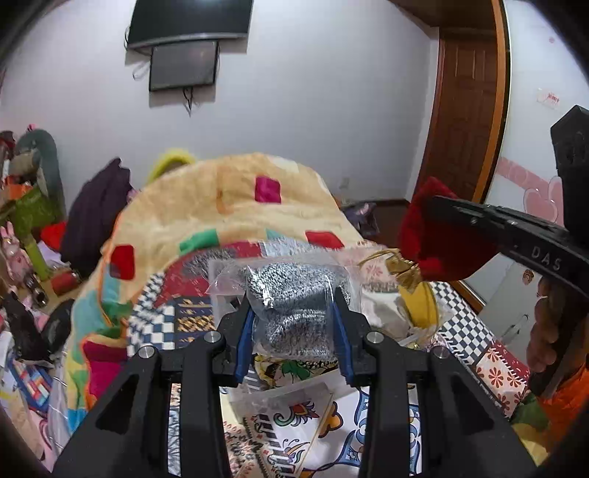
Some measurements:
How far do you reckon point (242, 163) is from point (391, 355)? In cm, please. It's about 70.6 cm.
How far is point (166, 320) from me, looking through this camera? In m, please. Roughly 0.241 m.
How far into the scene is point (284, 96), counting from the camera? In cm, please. 126.7 cm from the camera.
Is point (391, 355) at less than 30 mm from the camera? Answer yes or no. No.
